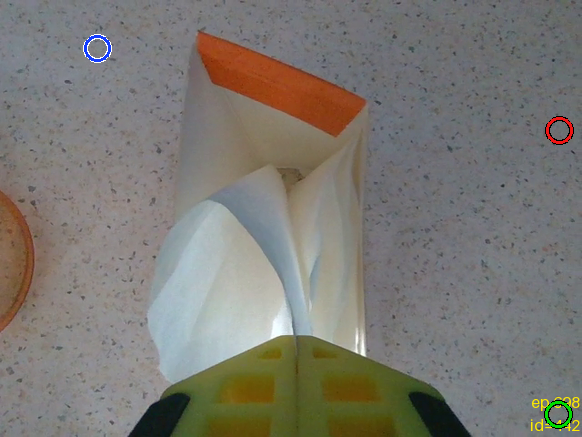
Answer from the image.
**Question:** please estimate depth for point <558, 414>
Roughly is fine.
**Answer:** Approximately 9 in.

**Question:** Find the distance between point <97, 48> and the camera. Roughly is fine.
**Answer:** 9 in or so.

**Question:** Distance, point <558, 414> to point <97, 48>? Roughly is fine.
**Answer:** That's roughly 15 in.

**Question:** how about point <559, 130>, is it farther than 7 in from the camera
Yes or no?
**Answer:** yes

